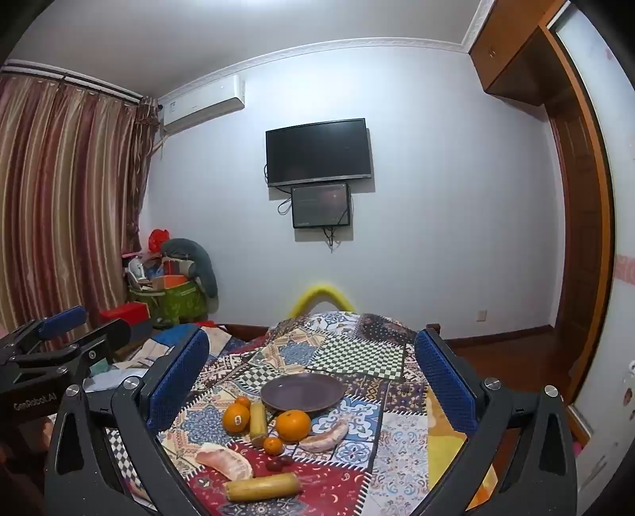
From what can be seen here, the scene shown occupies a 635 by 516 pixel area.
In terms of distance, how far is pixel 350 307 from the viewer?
5.734 ft

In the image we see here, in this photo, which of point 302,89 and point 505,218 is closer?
point 505,218

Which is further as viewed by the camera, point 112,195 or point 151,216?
point 151,216

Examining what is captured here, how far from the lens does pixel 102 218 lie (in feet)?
4.633

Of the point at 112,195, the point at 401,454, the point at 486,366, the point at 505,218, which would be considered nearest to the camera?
the point at 401,454

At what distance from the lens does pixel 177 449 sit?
301mm

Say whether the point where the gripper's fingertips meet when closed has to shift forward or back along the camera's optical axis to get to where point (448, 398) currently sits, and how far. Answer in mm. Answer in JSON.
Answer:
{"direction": "back", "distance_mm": 53}

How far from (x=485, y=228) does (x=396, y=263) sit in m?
0.744

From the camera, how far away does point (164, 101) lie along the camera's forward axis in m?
1.797

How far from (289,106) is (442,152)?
1185 millimetres

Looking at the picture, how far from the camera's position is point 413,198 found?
153.6 cm

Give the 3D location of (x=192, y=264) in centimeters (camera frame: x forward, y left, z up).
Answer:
(179.0, 92.9, -1.1)

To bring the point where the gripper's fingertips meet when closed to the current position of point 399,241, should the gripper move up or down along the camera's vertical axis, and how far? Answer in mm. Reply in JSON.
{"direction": "up", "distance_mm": 187}

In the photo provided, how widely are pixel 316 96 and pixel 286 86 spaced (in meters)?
0.280

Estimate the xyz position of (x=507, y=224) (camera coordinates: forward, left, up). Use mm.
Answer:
(1389, -1477, 287)

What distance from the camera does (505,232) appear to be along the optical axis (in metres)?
1.402

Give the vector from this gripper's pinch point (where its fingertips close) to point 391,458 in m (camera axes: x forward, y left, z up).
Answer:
(0.177, -0.138, -0.300)

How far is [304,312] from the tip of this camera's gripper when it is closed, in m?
1.712

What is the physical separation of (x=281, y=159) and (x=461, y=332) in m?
1.871

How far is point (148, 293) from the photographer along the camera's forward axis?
5.205 ft

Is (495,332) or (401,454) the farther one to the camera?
(495,332)

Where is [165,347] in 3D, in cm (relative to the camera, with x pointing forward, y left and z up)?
(100.5, 71.0, -41.6)

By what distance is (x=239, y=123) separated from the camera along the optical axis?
171.7 cm

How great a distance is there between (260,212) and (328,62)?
1.366 metres

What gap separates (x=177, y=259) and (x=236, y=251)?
503mm

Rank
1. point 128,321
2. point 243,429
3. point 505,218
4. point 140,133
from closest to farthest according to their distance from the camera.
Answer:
1. point 243,429
2. point 128,321
3. point 505,218
4. point 140,133

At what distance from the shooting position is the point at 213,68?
1.577 m
